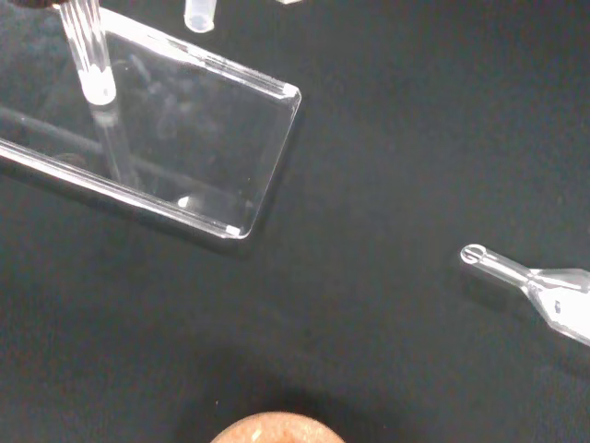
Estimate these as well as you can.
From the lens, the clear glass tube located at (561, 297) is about 31.4 cm away.
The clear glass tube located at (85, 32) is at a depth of 24.7 cm.
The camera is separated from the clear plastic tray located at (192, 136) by 30.6 cm.
